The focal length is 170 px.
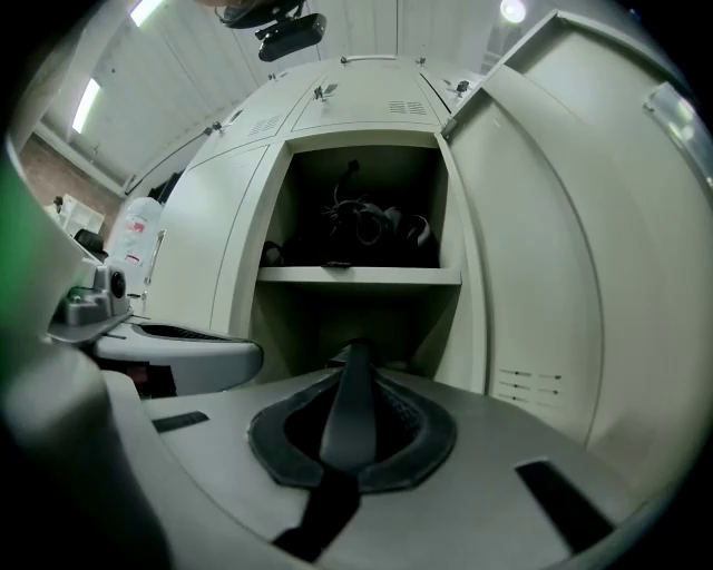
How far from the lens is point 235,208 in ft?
0.612

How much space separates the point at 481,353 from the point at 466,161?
22.0cm

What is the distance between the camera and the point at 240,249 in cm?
16.8

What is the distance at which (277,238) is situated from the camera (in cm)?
25.9

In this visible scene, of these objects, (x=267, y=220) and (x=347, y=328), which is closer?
(x=267, y=220)

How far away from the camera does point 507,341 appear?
109 mm

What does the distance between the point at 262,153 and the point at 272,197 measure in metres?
0.104

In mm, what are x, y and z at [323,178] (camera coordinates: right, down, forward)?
(-68, -204, 295)

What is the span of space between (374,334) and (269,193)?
1.504ft

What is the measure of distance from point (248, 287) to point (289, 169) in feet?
0.777

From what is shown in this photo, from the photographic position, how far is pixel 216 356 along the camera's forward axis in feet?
0.235

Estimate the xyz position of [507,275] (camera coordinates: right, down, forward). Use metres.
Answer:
(0.130, -0.006, 0.118)

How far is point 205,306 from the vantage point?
15.5cm

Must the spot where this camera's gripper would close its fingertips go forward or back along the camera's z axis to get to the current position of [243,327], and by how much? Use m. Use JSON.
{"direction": "forward", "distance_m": 0.057}

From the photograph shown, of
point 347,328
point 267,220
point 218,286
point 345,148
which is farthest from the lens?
point 347,328

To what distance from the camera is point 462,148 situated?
0.165 m

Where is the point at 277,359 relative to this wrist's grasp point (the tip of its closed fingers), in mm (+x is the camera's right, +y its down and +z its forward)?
(-142, 89, 171)

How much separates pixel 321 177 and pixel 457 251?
0.277 m

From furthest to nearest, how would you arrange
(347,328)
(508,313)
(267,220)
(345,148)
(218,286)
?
1. (347,328)
2. (345,148)
3. (267,220)
4. (218,286)
5. (508,313)

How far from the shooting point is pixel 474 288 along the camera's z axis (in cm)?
13.6

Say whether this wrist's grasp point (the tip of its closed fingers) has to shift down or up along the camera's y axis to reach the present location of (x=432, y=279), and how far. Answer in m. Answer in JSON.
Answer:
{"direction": "up", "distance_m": 0.056}

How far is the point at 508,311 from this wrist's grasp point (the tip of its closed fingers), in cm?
13.7

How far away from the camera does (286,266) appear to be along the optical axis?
0.260 metres

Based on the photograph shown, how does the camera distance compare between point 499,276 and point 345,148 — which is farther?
point 345,148

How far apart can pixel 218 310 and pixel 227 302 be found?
1.6cm

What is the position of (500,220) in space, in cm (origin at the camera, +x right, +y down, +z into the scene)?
(13.4, -5.8, 12.5)
